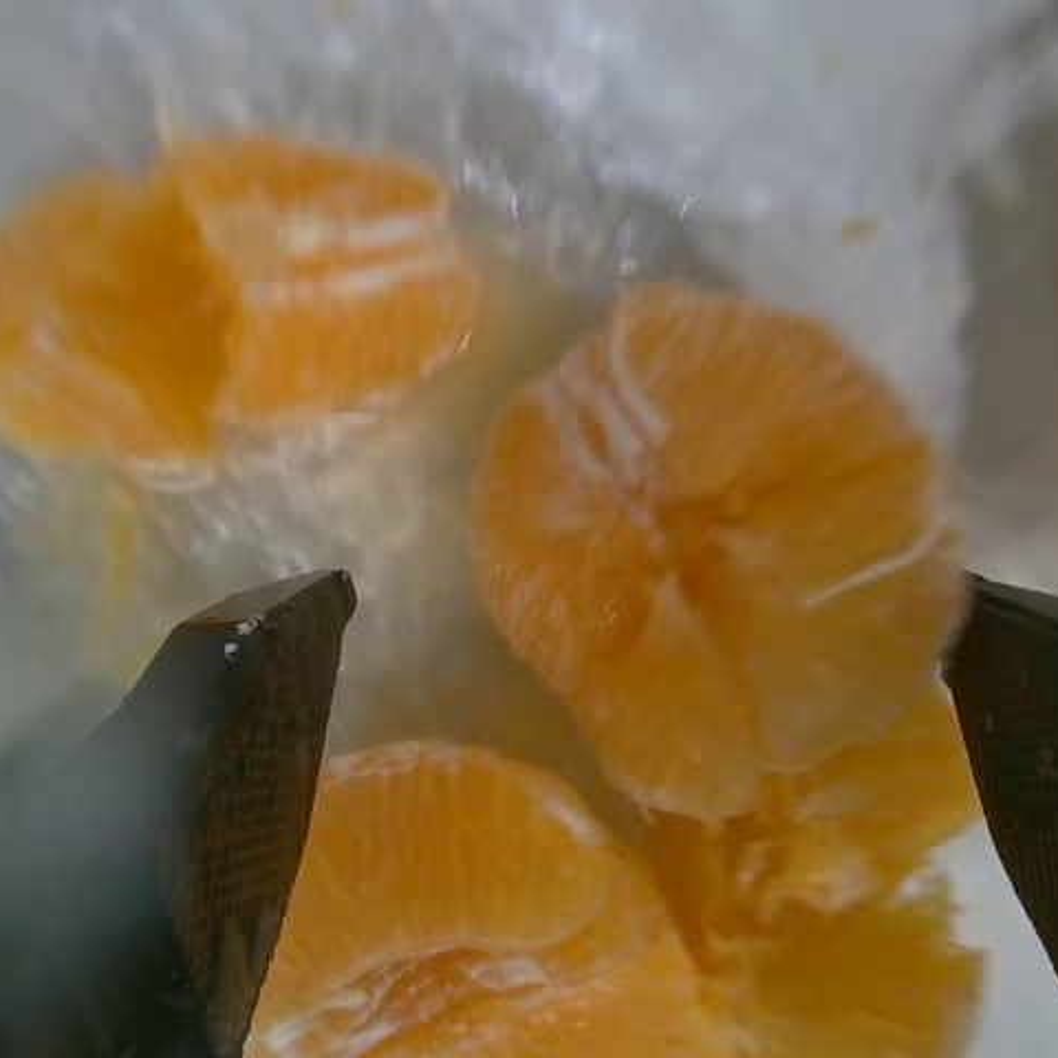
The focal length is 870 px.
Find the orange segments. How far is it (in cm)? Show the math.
Position in the image: (713, 543)
Edge pixels: (572, 352), (869, 735)
Size in pixels = sqrt((869 - 572)**2 + (735 - 352)**2) = 485 px
Physical size ~ 5.2 cm
Depth = focal length * physical size / size in pixels = 870 * 5.2 / 485 = 9.3 cm
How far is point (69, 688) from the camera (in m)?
0.13
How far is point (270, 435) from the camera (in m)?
0.12
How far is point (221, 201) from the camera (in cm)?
10.1
